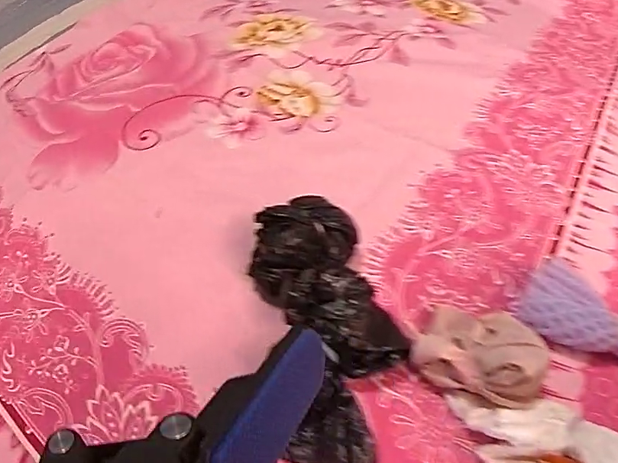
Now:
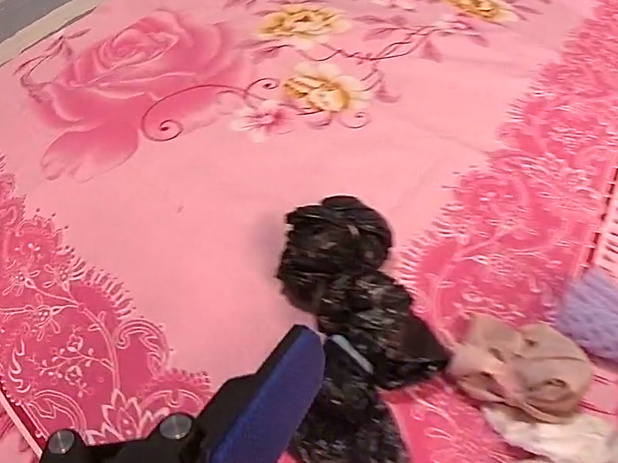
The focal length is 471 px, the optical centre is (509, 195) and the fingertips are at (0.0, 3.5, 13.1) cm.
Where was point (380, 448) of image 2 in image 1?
[347, 434]
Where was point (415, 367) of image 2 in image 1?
[379, 356]
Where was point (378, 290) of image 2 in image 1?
[341, 282]
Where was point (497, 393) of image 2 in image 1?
[457, 380]
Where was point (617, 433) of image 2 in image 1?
[580, 419]
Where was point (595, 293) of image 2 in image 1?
[557, 283]
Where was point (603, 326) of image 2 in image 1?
[564, 315]
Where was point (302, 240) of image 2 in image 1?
[271, 237]
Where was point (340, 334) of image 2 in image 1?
[308, 326]
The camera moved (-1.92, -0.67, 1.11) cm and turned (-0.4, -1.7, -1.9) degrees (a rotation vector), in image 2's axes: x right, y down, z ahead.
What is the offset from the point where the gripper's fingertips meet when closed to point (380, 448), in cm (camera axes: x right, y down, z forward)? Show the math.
In image 1: (347, 434)
Lens distortion: too large to triangulate
Estimated depth: about 22.2 cm
Right of the camera: about -7.0 cm
Down from the camera: about 13.7 cm
From the fingertips = (right, down, depth) - fingertips = (-7.0, 13.7, 22.2) - (0.0, 3.5, 13.1) = (-7.0, 10.2, 9.1) cm
Would the fingertips close on that exact spot? no
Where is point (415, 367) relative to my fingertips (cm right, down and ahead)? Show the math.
In image 1: (379, 356)
Lens distortion: too large to triangulate
Estimated depth: about 25.0 cm
Right of the camera: about -5.3 cm
Down from the camera: about 9.7 cm
From the fingertips = (right, down, depth) - fingertips = (-5.3, 9.7, 25.0) - (0.0, 3.5, 13.1) = (-5.3, 6.2, 11.9) cm
Would the fingertips close on that exact spot? no
